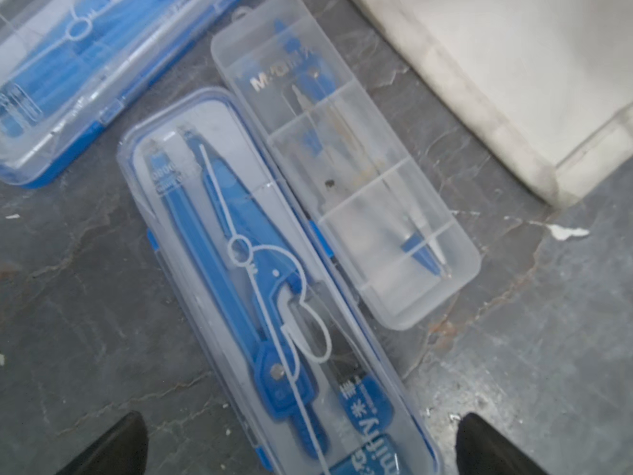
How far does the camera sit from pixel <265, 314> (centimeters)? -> 11.0 cm.
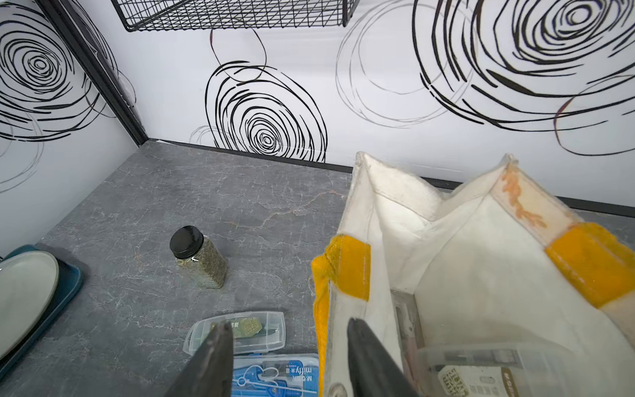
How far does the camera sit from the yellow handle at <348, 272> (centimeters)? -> 18.5 cm.
